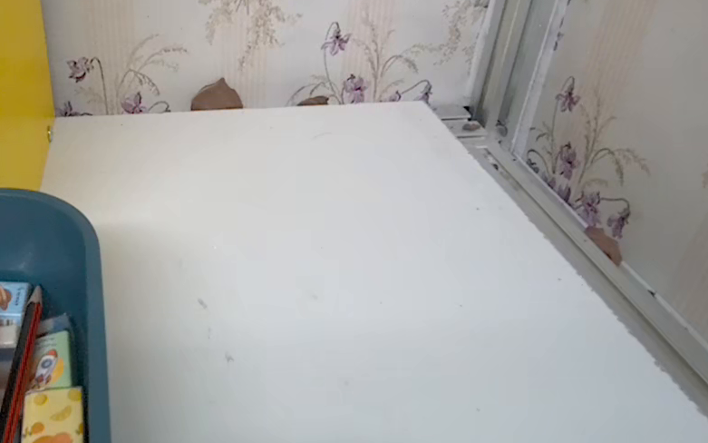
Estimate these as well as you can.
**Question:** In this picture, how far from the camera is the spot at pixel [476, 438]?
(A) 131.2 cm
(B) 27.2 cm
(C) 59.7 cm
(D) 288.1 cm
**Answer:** (B) 27.2 cm

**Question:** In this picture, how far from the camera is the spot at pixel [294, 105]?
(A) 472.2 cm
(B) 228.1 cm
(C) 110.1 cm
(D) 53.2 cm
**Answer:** (D) 53.2 cm

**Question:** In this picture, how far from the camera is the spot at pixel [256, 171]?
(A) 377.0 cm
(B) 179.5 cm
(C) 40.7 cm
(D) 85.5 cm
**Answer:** (C) 40.7 cm

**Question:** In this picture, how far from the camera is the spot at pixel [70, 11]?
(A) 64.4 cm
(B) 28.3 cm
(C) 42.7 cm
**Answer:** (C) 42.7 cm

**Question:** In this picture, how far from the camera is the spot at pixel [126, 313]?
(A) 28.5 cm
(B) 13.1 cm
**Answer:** (A) 28.5 cm

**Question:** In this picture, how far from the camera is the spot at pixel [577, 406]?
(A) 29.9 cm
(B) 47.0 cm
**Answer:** (A) 29.9 cm

